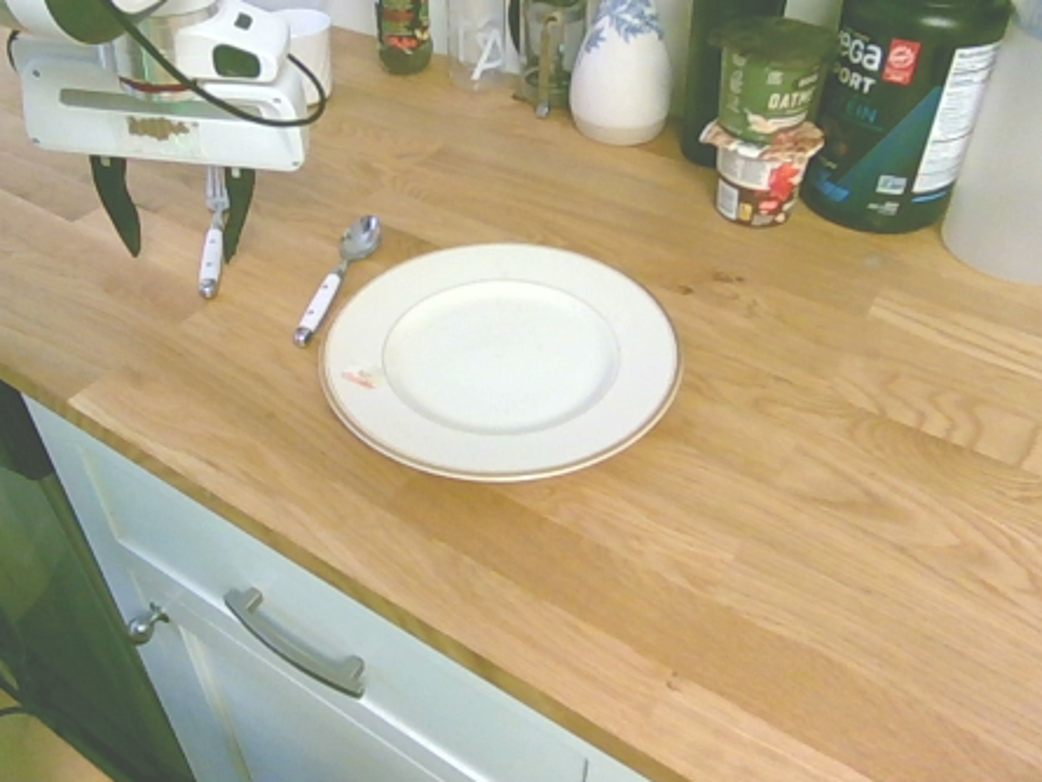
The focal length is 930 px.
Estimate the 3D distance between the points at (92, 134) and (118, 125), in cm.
2.2
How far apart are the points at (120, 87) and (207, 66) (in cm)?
7.5
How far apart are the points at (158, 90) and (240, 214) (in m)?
0.121
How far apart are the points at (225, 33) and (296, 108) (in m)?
0.068
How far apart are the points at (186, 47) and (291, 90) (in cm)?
7.8
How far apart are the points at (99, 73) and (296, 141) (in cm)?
13.8
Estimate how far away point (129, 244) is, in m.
0.738
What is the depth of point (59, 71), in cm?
63.4
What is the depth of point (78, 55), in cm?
63.6
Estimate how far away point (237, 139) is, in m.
0.671
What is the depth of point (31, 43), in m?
0.636
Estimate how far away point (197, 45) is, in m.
0.605
